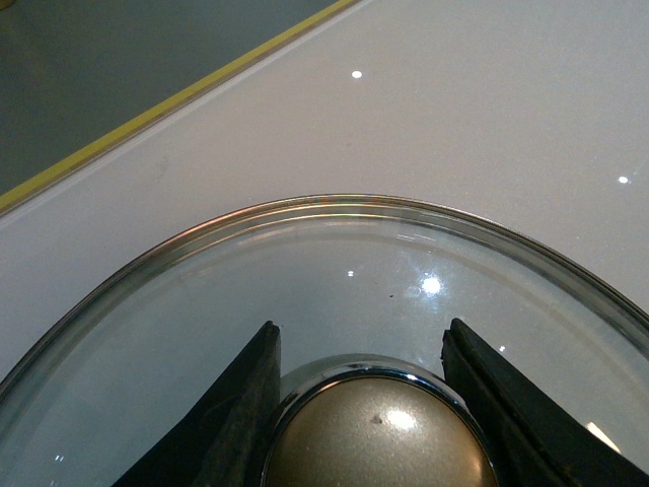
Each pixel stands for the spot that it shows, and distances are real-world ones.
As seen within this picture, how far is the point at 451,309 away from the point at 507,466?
3.84 inches

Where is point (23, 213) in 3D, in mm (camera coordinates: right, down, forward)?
(-156, -19, 209)

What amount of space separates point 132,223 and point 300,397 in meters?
0.15

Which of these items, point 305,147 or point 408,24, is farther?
point 408,24

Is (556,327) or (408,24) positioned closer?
(556,327)

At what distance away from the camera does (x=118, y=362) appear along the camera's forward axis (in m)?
0.16

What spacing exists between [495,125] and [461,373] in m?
0.19

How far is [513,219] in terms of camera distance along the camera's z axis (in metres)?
0.19

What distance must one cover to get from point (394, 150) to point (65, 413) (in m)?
0.19

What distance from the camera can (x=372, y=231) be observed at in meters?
0.18

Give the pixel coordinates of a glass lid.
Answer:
[345, 255]

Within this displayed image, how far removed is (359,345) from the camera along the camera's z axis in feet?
0.52

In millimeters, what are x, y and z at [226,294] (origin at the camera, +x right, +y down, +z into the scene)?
(-41, 19, 171)

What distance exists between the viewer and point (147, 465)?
5.8cm

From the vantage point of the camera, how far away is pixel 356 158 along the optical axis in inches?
8.51

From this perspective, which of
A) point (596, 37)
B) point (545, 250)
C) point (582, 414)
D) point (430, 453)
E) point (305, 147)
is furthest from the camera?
point (596, 37)

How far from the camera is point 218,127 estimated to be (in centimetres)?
23.8

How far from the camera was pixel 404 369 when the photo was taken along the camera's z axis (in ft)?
0.26
